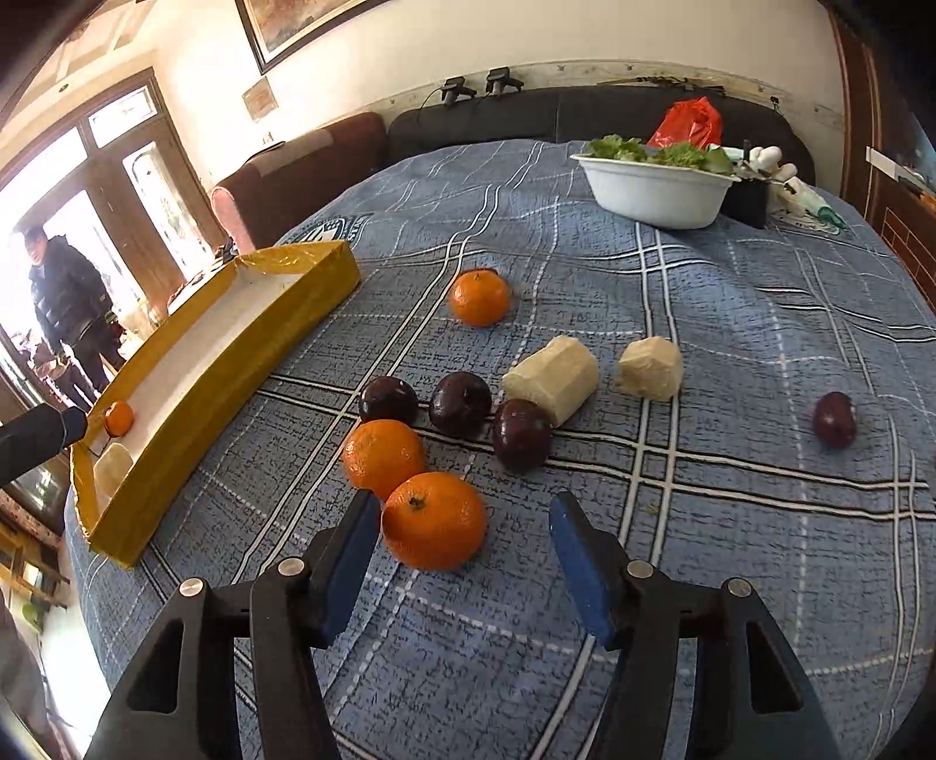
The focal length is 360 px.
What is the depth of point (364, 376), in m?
0.212
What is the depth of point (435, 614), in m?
0.115
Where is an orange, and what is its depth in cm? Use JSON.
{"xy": [433, 521], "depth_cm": 11.2}
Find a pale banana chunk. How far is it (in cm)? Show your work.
Position in the image: (557, 378)
Edge pixels: (529, 356), (581, 404)
Size in the image = √((581 - 529)² + (404 - 356)²) = 71 px
Real size ≈ 3.0 cm
Depth = focal length × real size / size in the image = 360 × 3.0 / 71 = 15.2 cm
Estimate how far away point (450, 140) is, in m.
1.219
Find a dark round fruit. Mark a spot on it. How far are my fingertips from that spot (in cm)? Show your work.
Where the fingertips would meet: pixel (465, 503), depth ≈ 12.9 cm
Dark round fruit: pixel (521, 434), depth ≈ 13.4 cm
Forward = object depth - fingertip depth = 13.4 - 12.9 = 0.5 cm
Right of the fingertips ≈ 2.1 cm
Down from the fingertips ≈ -2.5 cm
Straight-line distance = √(forward² + right² + down²) = √(0.5² + 2.1² + (-2.5)²) = 3.3 cm
